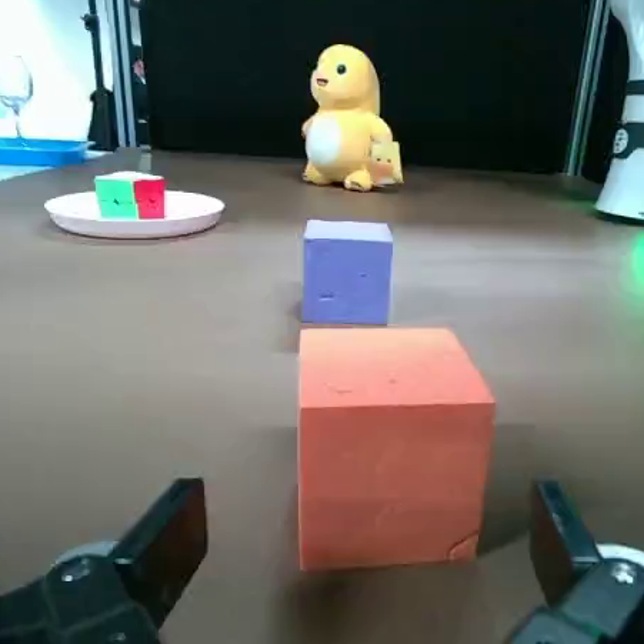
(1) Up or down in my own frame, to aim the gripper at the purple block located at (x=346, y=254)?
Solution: up
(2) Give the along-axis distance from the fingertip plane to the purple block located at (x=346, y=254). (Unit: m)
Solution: 0.225
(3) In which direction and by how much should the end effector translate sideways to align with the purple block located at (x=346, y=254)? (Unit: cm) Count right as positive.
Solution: -3.2
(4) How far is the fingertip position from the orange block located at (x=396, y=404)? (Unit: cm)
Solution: 2.5
